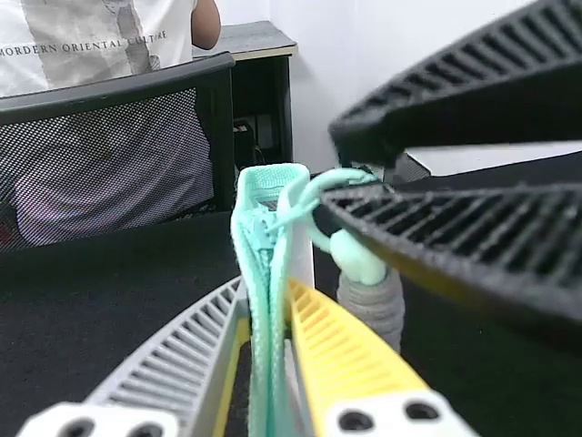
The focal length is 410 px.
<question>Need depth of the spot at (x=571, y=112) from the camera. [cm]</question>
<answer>Around 8.1 centimetres.</answer>
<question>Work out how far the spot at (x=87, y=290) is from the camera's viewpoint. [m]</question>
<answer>The camera is 0.403 metres from the spot at (x=87, y=290).</answer>
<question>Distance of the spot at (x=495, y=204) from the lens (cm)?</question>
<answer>The depth is 7.9 centimetres.</answer>
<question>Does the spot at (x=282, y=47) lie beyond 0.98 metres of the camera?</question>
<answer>yes</answer>
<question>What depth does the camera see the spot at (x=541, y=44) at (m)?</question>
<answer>I'd estimate 0.085 metres.</answer>
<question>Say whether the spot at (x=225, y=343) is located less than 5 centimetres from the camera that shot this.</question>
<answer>no</answer>
